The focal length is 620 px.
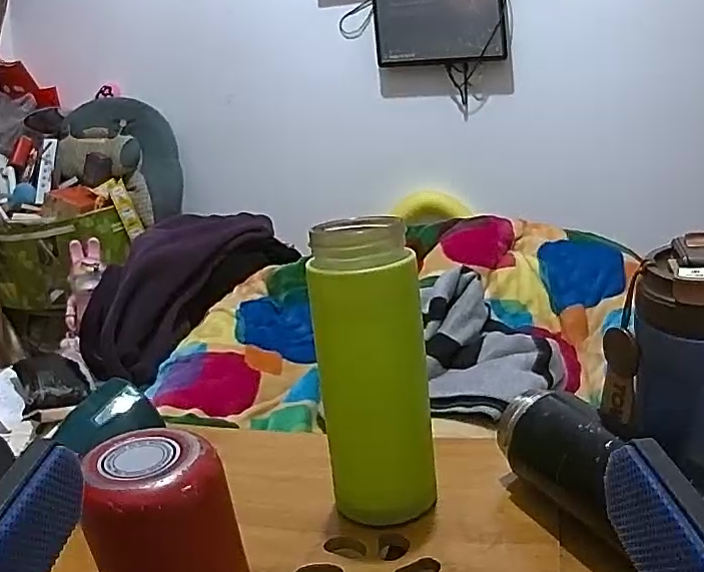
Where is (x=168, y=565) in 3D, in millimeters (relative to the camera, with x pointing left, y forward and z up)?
(65, 200, -101)

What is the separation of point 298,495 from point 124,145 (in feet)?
6.078

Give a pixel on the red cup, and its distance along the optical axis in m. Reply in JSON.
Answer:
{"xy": [173, 564], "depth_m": 0.201}

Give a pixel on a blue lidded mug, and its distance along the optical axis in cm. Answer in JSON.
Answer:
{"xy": [701, 354], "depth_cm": 28.9}

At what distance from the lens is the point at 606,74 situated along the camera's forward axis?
5.693ft

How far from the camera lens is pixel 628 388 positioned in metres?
0.345

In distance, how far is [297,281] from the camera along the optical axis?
103.2cm

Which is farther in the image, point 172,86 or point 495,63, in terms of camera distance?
point 172,86

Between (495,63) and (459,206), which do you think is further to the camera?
(459,206)

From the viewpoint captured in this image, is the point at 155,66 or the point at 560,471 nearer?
the point at 560,471

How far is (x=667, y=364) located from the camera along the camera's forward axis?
1.002 feet

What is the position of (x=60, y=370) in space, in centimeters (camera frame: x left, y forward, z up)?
(49.6, 96.8, -14.6)

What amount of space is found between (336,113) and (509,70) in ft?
1.905

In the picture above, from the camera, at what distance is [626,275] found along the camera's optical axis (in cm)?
95.1

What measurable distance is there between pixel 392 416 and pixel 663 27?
182.7 centimetres

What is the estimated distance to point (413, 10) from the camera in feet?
5.784

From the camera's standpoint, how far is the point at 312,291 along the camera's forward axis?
341 mm

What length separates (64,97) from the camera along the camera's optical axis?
218.8cm

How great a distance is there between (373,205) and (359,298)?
176.0cm
